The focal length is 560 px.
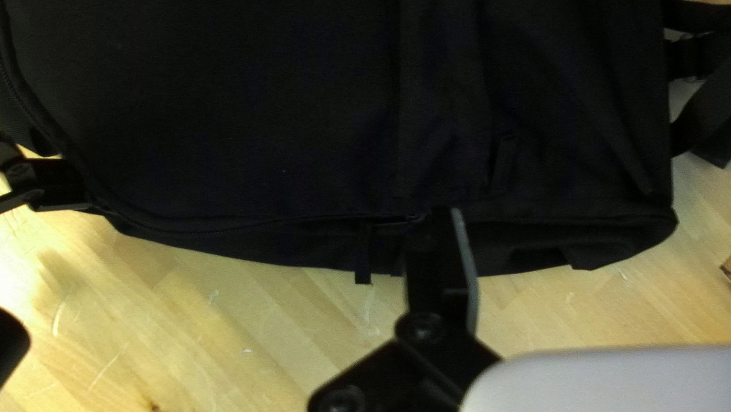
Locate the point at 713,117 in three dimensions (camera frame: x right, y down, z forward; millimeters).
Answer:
(238, -60, 369)

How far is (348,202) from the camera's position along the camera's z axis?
0.317 metres

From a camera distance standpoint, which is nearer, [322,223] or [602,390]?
[602,390]

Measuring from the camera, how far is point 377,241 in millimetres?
346

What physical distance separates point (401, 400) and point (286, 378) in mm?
311

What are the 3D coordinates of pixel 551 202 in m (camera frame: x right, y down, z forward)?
(0.112, -0.002, 0.330)

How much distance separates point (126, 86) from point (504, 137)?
21.2 cm

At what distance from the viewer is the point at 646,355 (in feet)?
0.253

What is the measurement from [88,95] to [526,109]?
24.5cm

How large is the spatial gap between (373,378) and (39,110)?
0.914 feet

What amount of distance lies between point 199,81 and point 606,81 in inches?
9.12

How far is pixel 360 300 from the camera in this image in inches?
15.48

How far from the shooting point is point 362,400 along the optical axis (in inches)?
3.72

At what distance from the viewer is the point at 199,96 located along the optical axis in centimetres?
30.9

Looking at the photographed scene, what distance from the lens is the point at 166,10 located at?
30.9cm

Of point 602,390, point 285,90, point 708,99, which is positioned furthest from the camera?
point 708,99

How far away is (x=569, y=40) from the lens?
0.316 metres

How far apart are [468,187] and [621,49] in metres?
0.125

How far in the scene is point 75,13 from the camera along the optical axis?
1.017 ft

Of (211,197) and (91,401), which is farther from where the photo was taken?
(91,401)

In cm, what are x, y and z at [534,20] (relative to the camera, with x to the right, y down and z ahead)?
(9.6, -10.5, 31.4)

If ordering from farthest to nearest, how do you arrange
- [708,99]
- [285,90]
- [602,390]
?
[708,99] > [285,90] > [602,390]

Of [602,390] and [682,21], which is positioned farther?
[682,21]
